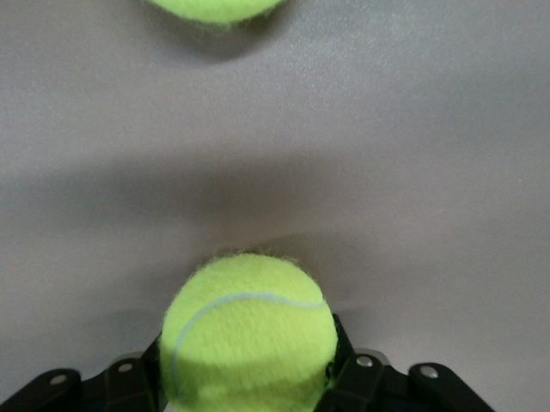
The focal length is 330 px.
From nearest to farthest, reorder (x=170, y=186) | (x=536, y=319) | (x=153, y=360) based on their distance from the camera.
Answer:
(x=153, y=360) < (x=170, y=186) < (x=536, y=319)

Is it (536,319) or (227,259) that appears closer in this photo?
(227,259)

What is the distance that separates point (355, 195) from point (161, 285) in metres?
0.096

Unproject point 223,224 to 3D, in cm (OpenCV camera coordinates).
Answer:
(-2.3, 0.7, 14.5)

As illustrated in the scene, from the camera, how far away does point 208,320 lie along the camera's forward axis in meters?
0.109

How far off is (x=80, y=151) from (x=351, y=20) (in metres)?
0.120

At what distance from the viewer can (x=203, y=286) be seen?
0.118m

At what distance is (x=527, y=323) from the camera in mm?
162

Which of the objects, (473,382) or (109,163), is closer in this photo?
(109,163)

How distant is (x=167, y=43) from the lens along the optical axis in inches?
4.94

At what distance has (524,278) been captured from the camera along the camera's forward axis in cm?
15.5

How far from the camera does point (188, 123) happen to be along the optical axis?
5.25 inches

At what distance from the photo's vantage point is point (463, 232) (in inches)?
5.84

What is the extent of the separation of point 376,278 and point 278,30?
0.113 m

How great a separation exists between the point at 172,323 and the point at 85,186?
71 mm

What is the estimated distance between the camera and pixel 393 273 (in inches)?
6.02

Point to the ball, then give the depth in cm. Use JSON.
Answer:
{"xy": [248, 331], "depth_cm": 10.7}

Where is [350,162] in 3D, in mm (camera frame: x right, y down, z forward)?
(31, -19, 139)
